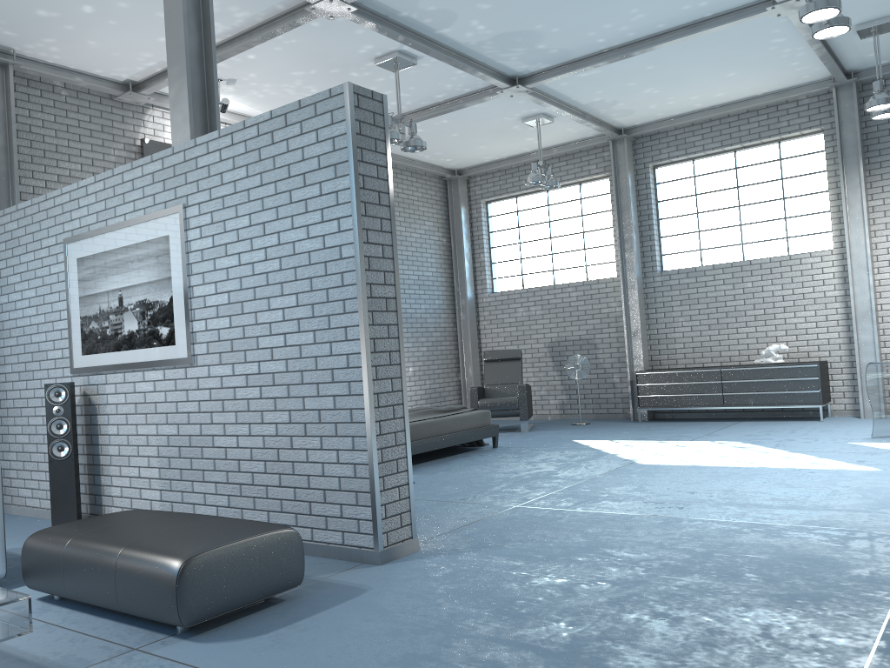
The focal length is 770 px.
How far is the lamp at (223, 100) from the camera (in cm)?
784.5
